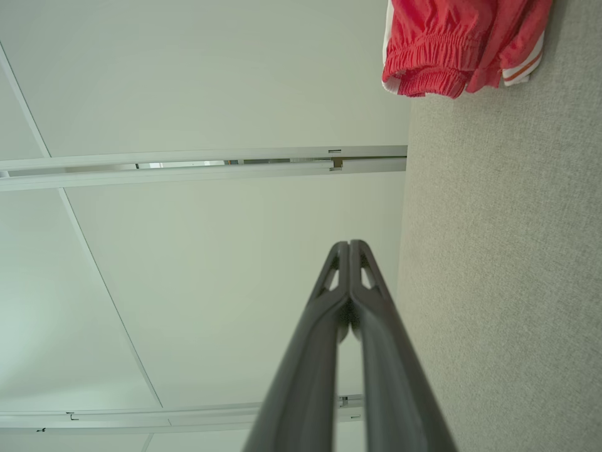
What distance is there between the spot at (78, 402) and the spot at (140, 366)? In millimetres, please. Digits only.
379
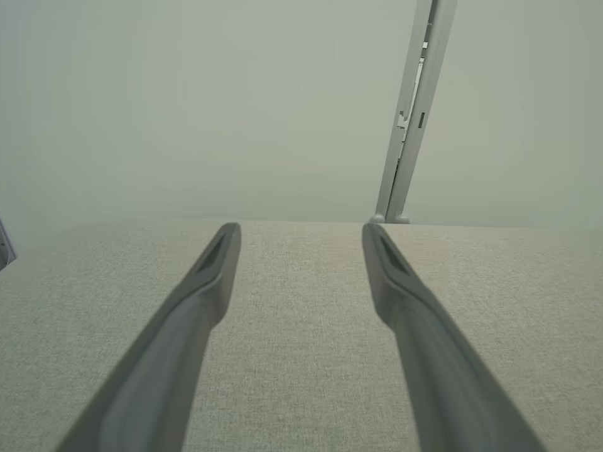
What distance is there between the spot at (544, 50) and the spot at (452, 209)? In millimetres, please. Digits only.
390
